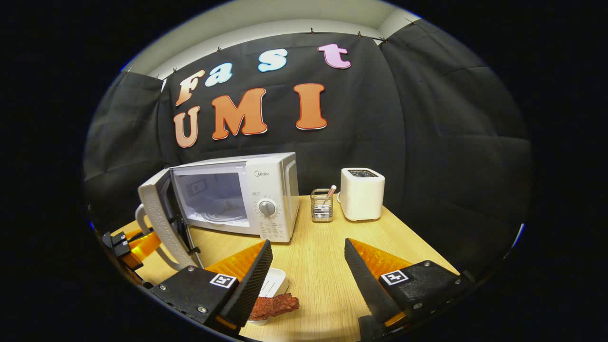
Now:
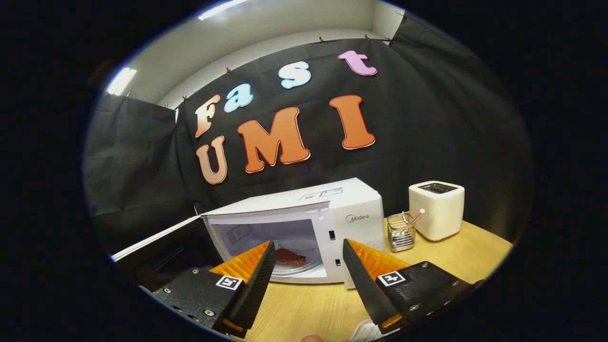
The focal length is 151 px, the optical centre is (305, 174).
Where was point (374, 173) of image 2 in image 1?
[320, 153]
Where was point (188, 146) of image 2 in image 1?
[168, 112]
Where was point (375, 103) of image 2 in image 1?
[337, 93]
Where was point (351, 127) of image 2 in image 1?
[307, 110]
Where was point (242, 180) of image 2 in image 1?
[207, 146]
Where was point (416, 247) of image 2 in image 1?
[335, 222]
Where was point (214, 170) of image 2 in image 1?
[187, 135]
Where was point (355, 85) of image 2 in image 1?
[323, 75]
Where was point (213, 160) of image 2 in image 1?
[187, 126]
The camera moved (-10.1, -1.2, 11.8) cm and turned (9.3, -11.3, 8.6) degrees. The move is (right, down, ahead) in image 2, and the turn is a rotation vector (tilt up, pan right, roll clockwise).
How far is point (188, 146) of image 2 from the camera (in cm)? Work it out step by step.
Match in image 1: (168, 112)
Lens distortion: too large to triangulate
Depth by eye ≈ 80.3 cm
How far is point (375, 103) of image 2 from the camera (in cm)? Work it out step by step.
Match in image 1: (337, 93)
Lens distortion: too large to triangulate
Depth by eye ≈ 58.9 cm
